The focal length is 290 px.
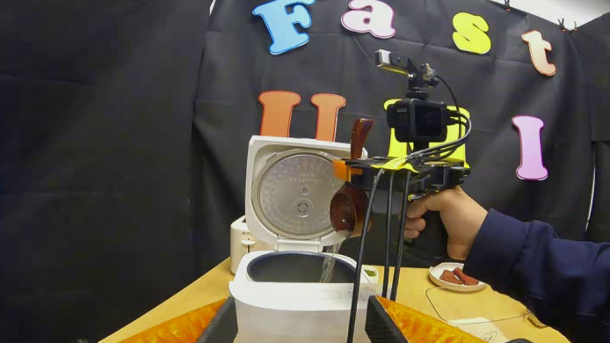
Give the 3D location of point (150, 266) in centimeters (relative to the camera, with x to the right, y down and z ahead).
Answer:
(-49.5, 33.8, 75.2)

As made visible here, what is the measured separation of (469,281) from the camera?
60.7 cm

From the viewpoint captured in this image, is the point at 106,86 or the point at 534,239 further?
the point at 106,86

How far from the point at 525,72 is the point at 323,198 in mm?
1069

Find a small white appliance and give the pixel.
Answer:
(237, 244)

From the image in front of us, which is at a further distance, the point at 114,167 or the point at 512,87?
the point at 512,87

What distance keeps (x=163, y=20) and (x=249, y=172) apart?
2.345 feet

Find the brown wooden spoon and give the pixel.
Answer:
(347, 207)

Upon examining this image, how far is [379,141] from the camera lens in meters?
0.921

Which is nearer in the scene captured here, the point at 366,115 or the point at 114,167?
the point at 114,167

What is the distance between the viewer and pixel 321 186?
20.52 inches

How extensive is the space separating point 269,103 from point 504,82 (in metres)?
0.923

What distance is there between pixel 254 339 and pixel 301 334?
56 mm

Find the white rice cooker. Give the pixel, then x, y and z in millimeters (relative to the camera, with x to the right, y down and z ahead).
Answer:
(292, 315), at (-15, 174, 264)

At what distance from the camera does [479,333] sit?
1.220ft

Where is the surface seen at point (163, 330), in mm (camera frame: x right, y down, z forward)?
(-63, 78, 93)

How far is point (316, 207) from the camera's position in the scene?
53.2cm

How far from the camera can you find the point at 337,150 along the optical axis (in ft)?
1.645

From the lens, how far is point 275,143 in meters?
0.483

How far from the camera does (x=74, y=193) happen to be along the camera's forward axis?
0.531 m
